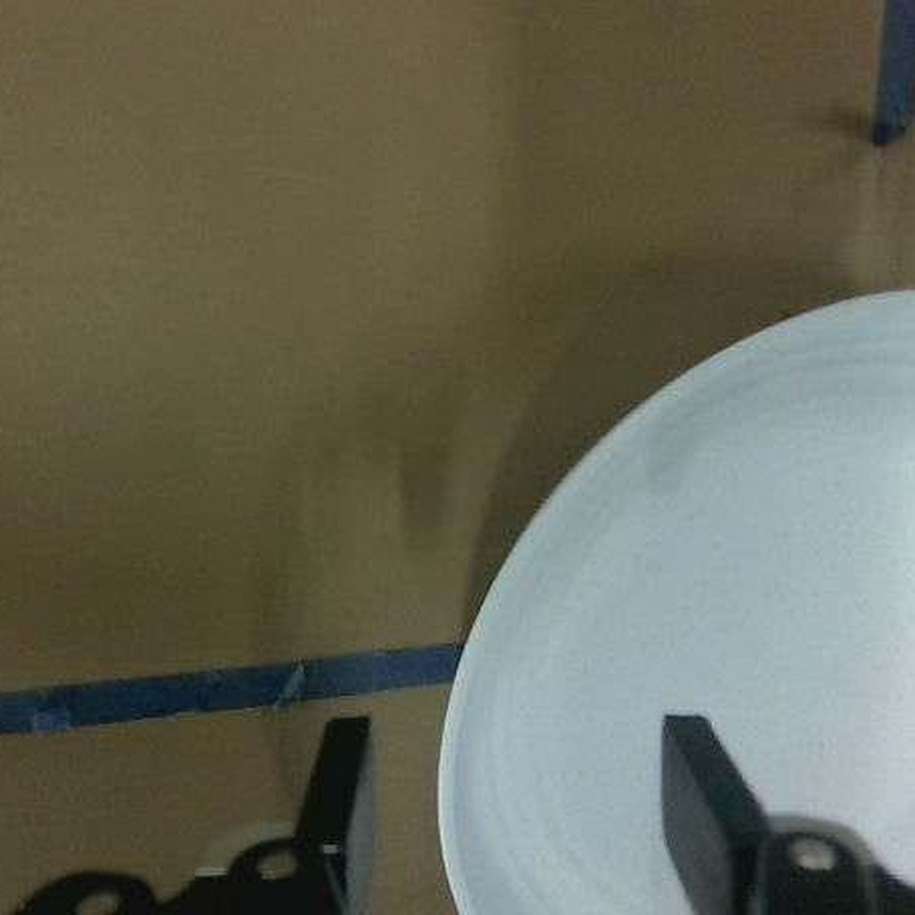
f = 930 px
Operator: Which direction and how far sideways to align the fingertips with the plate near 819,547?
Robot: 8.4 cm right, approximately.
Operator: Please report the up or down distance, in the wrist camera image, between the gripper's pointing line and the plate near 819,547.
Robot: You need 2.1 cm up.
Operator: Measured only along the gripper's pointing direction, how far away from the fingertips is the plate near 819,547?
Robot: Estimated 7.9 cm.
